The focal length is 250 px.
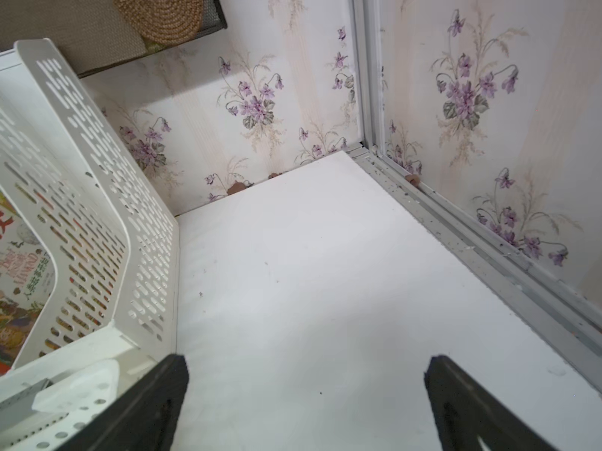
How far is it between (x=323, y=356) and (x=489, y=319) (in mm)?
152

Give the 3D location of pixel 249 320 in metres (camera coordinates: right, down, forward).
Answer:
(-0.058, 0.100, 0.284)

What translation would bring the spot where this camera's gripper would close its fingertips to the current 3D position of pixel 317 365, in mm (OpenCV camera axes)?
(15, 69, 136)

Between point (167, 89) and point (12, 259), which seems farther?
point (167, 89)

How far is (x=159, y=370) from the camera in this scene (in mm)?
87

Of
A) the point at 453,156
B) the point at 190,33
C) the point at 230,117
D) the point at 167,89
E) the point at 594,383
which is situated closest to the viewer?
the point at 594,383

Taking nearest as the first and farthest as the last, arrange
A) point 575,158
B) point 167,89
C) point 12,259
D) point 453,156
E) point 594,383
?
1. point 594,383
2. point 575,158
3. point 12,259
4. point 453,156
5. point 167,89

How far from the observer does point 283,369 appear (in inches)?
9.29

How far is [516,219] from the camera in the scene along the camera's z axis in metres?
0.32

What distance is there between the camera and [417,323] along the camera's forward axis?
0.24 meters

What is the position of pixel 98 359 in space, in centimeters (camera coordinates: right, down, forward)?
(-17.7, 10.9, 22.1)

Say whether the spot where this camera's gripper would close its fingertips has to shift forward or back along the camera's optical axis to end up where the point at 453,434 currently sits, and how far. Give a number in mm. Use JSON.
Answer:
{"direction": "back", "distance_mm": 18}

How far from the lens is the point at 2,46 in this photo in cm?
28.5

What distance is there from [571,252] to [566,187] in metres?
0.07

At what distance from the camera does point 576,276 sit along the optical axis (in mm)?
270

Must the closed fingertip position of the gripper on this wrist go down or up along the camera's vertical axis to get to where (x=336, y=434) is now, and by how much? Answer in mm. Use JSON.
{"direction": "down", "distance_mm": 98}

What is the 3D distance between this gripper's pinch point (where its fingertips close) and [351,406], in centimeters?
14.3

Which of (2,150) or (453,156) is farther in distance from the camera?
(453,156)

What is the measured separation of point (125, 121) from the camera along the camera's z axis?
433mm

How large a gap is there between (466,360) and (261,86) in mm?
478

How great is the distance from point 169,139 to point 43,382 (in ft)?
1.22

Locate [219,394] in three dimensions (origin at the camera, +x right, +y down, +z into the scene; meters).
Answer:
(-0.075, 0.145, 0.233)

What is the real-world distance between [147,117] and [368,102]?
41.5 centimetres

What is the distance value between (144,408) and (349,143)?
1.866 feet

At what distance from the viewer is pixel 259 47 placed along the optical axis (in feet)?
1.42

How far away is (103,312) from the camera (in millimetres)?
316

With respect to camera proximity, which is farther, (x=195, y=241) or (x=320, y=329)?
(x=195, y=241)
